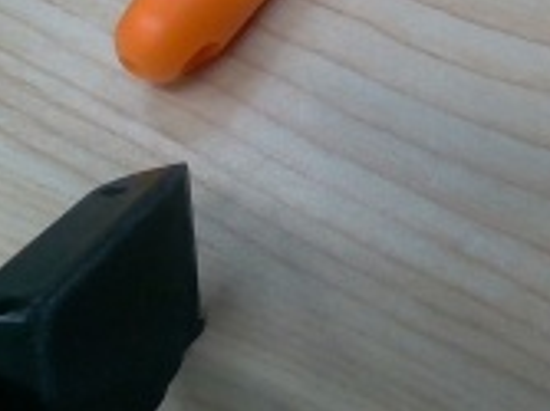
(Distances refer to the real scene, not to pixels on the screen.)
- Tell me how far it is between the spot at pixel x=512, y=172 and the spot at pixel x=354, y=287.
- 3.1 cm.
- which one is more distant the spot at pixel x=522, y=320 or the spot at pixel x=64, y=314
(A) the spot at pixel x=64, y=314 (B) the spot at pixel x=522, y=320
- (B)
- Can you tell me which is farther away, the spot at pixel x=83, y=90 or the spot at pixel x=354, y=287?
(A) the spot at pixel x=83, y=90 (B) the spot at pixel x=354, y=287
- (A)
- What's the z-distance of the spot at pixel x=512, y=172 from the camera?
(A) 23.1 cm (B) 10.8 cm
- (B)
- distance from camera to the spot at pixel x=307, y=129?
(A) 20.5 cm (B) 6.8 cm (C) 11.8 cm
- (C)
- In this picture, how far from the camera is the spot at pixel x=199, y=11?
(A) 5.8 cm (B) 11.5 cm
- (B)
